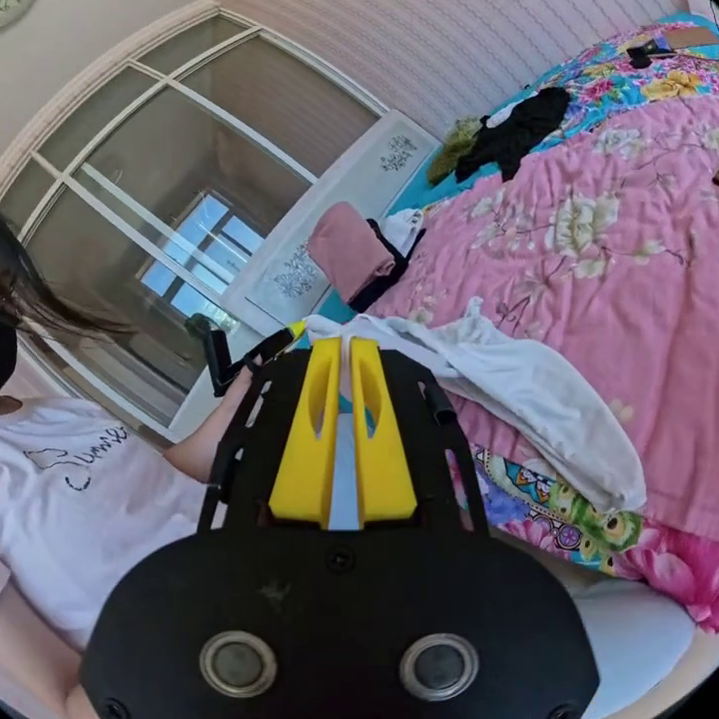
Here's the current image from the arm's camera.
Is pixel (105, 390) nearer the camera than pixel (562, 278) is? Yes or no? no
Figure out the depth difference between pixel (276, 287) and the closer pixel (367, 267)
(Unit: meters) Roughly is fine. 0.7
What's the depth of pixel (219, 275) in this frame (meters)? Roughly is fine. 1.7
